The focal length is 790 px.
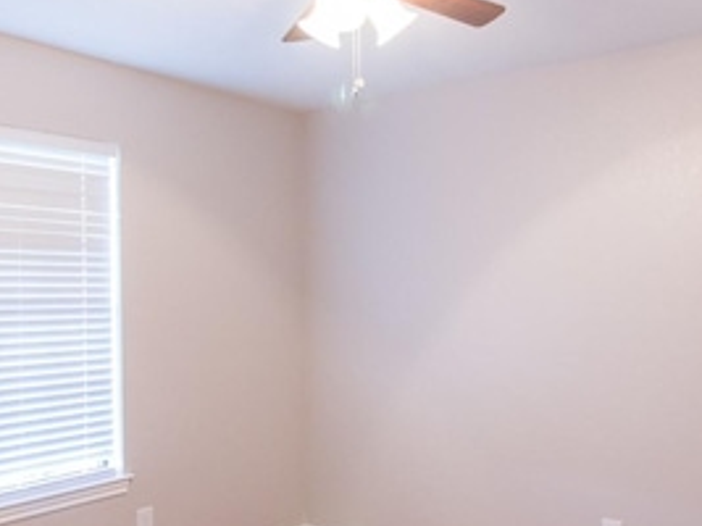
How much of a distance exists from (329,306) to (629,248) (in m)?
1.62

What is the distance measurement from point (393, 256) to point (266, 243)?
0.67 m

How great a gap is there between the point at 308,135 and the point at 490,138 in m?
1.12

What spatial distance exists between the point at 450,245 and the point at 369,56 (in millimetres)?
980

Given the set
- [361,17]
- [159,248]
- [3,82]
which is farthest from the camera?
[159,248]

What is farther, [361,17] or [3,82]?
[3,82]

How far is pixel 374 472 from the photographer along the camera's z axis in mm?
4102

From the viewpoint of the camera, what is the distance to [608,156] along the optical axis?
3392mm

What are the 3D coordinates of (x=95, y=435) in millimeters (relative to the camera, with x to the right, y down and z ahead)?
(-1111, 751, 3387)

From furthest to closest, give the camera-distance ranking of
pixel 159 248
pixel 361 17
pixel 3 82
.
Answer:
pixel 159 248 > pixel 3 82 > pixel 361 17

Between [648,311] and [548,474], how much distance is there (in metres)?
0.85

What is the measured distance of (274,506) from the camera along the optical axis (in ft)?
13.7

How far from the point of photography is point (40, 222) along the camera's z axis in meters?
3.20

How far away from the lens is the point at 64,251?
3282 millimetres

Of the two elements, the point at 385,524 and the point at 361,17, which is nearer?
the point at 361,17

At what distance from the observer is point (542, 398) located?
355 cm

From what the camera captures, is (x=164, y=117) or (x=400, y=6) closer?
(x=400, y=6)

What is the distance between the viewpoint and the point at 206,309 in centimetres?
383

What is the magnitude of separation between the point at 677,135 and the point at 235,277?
211 centimetres

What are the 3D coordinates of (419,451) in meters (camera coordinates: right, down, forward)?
(0.34, 0.94, 3.94)

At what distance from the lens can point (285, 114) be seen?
14.1ft

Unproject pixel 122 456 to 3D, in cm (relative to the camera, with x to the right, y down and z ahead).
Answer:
(-101, 85, 343)

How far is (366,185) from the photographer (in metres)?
4.16
